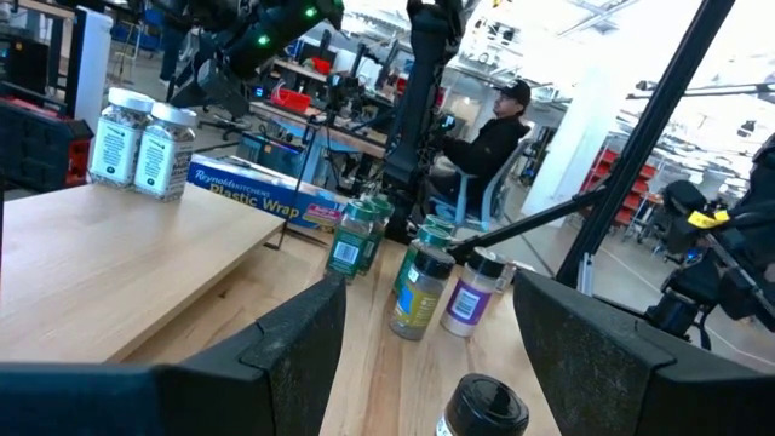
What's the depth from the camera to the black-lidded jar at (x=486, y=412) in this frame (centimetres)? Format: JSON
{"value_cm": 22}
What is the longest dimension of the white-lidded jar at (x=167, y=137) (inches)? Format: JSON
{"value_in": 4}
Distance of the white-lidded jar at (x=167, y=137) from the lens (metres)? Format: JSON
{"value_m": 0.43}
